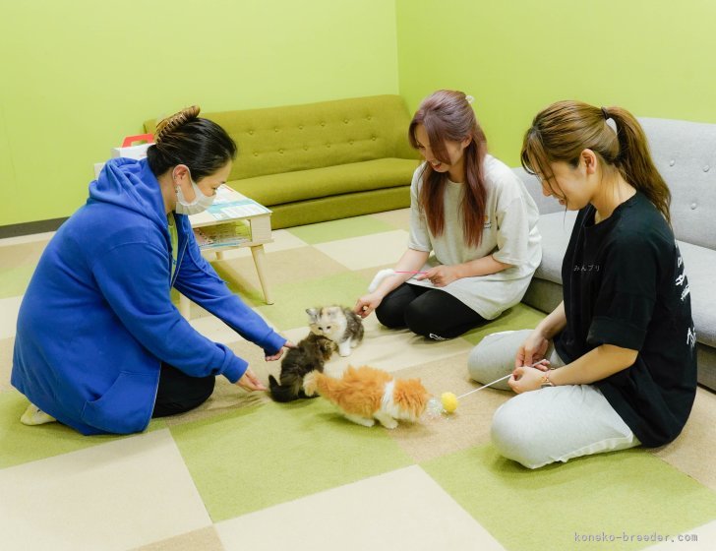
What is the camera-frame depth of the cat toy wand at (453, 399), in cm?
225.1
